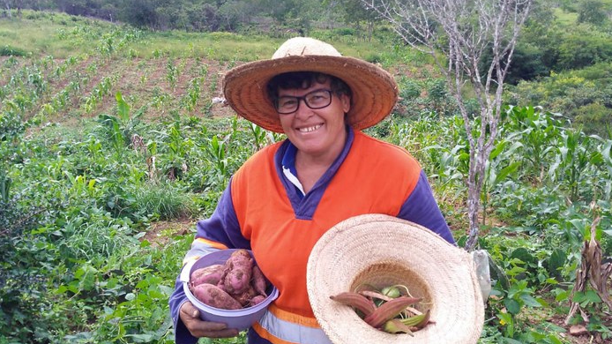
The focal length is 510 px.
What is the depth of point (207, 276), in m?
1.475
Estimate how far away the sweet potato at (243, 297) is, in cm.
144.2
